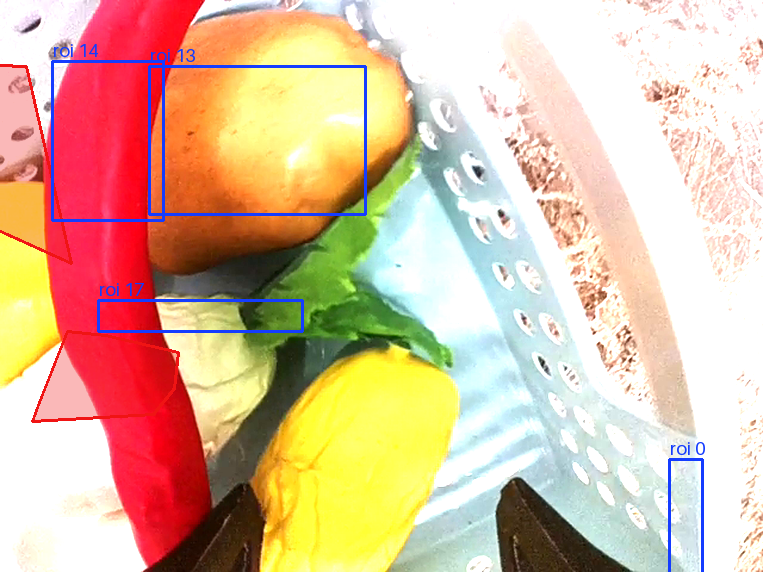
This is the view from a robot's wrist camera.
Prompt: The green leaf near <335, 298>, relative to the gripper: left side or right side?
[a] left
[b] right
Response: [a]

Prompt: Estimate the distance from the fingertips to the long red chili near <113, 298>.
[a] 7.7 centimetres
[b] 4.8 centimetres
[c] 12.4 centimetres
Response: [a]

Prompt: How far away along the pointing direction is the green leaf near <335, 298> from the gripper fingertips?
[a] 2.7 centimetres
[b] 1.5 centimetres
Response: [a]

